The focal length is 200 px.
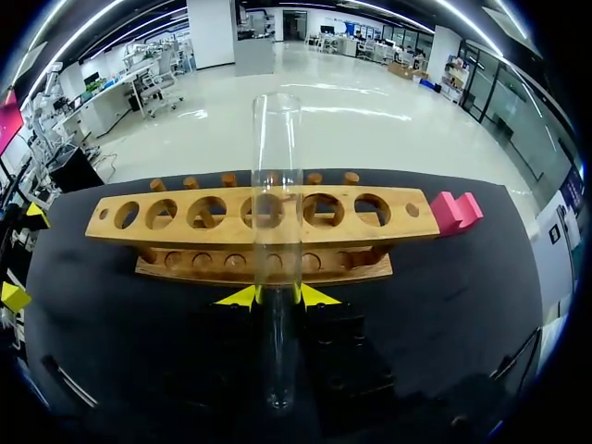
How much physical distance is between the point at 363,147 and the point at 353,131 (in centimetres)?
26.5

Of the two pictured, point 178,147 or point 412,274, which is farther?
point 178,147

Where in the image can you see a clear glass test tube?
(278, 149)

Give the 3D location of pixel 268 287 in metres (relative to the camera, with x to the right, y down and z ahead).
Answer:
(-0.007, 0.035, 0.092)

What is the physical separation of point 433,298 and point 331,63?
5134mm

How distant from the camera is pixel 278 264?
0.09m

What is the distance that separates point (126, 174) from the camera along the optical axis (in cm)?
137.3

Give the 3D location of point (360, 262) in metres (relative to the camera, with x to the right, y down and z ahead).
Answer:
(0.065, 0.040, 0.154)

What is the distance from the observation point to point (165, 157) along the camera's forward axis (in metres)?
1.48

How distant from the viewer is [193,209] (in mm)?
100

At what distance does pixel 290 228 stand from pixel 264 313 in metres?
0.05

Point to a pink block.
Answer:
(455, 211)

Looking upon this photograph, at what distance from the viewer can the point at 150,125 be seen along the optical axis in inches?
74.53

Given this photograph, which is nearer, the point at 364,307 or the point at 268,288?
the point at 268,288

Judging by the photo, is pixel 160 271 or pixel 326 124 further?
pixel 326 124

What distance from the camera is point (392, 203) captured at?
0.331 feet

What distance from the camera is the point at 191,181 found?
0.13 m

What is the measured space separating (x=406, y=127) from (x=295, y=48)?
164.86 inches

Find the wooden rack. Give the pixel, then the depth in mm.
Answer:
(407, 227), 93 mm

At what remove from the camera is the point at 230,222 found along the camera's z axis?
9.3cm
